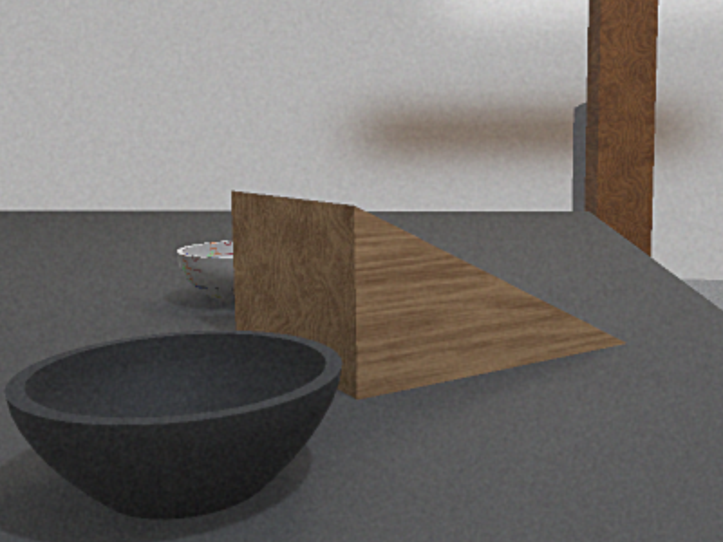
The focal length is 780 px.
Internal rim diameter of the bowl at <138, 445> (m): 0.081 m
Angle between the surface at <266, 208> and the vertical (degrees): 0 deg
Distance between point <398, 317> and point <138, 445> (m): 0.137 m
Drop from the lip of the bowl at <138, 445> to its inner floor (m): 0.031 m
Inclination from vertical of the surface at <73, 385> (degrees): 23 deg
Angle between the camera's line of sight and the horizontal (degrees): 9 deg
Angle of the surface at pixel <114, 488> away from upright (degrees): 38 deg
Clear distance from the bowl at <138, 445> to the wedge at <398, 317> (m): 0.038 m
